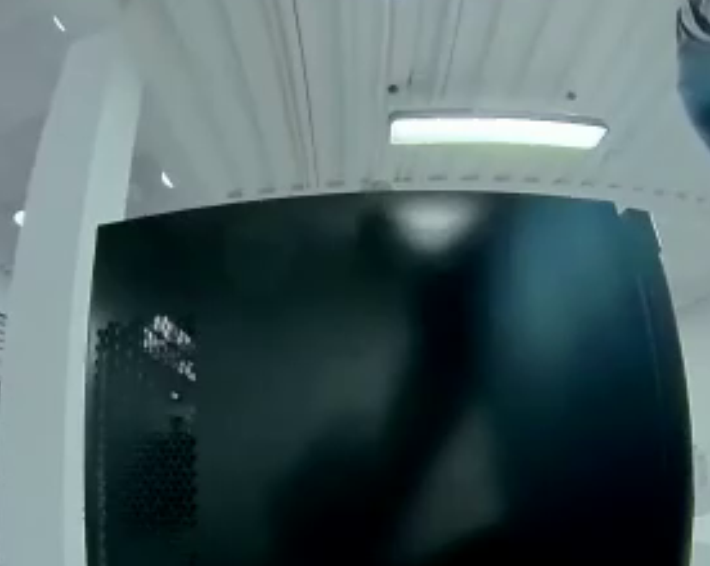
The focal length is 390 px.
The distance between the lens and the surface at (55, 194) is 39 inches.
The depth at the surface at (196, 271) is 8 inches.
The camera's distance to the surface at (24, 492) comes out to 25 inches.
Of the surface at (492, 106) and the surface at (497, 263), the one sitting further away is the surface at (492, 106).
The depth of the surface at (587, 325) is 9 inches.
The surface at (196, 271) and the surface at (55, 194) sit about 45 inches from each other.
Seen from the camera, the surface at (405, 273) lies at a depth of 9 inches.
